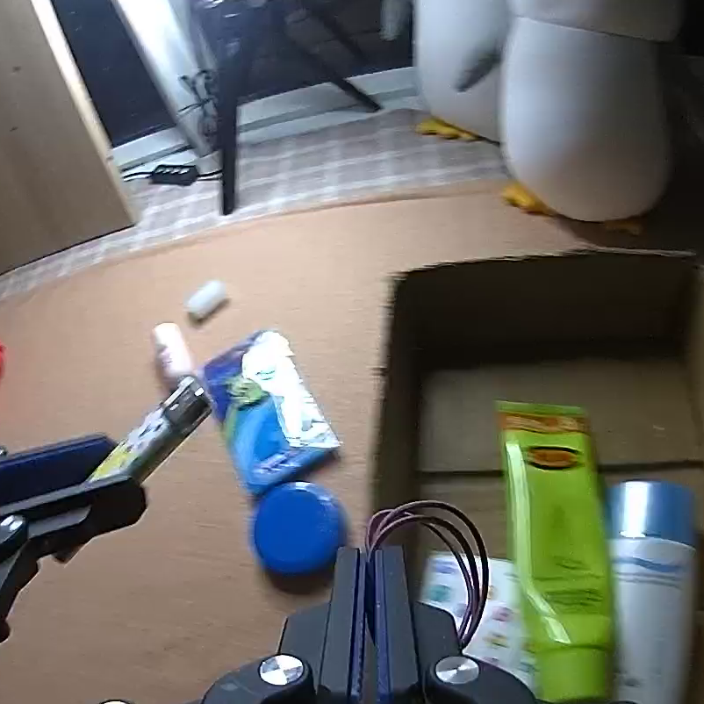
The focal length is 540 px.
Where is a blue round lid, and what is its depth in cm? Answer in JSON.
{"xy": [297, 537], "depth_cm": 27.1}
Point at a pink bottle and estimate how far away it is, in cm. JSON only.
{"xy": [171, 349], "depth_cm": 35.4}
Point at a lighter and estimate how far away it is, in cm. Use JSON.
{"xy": [159, 433], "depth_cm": 17.0}
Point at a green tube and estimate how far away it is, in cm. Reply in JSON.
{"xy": [556, 542], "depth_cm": 21.5}
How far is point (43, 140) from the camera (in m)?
0.410
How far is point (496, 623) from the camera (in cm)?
20.4
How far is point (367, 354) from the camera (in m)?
0.334
